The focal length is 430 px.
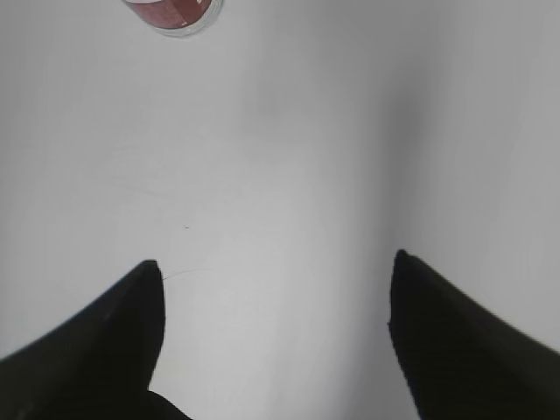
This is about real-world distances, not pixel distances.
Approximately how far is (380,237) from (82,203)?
242 millimetres

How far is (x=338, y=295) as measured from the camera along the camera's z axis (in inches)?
13.83

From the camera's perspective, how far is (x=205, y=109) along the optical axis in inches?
13.43

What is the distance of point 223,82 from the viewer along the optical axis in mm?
339

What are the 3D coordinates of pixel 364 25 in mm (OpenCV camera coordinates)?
(64, -130, 334)

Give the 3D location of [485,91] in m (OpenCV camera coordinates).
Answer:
(0.158, -0.080, 0.337)

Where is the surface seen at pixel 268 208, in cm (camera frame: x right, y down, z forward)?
(-1.1, 1.2, 34.7)

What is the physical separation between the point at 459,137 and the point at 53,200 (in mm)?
328

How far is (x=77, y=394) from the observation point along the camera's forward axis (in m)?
0.071

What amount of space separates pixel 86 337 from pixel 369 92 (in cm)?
29.9

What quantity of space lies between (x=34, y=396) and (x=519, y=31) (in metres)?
0.380

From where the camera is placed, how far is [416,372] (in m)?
0.103

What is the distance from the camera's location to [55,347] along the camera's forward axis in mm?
76

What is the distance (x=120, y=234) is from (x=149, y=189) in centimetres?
4.4

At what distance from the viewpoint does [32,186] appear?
34.8cm

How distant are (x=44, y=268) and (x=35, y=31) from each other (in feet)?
0.618

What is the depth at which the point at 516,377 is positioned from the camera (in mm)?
67

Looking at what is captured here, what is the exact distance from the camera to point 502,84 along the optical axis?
1.102 ft
